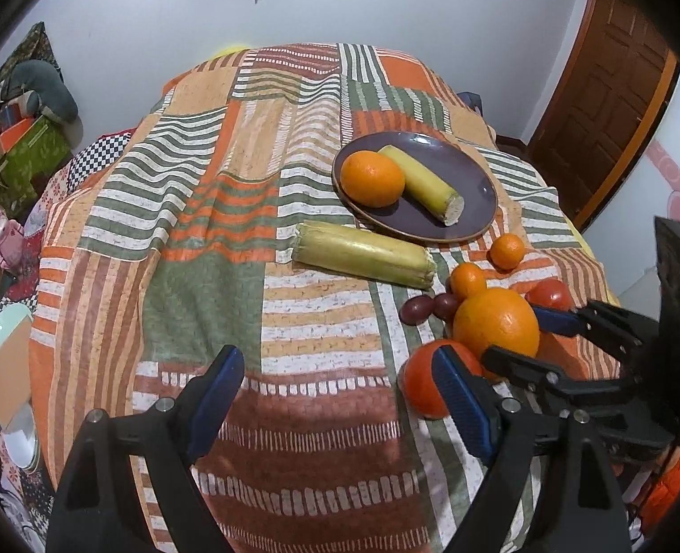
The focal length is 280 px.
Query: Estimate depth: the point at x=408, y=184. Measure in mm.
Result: 268 mm
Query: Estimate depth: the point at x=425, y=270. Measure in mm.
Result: 201 mm
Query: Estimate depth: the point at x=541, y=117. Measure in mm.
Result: 1418 mm
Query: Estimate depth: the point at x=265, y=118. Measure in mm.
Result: 334 mm
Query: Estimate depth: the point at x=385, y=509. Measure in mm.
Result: 113 mm
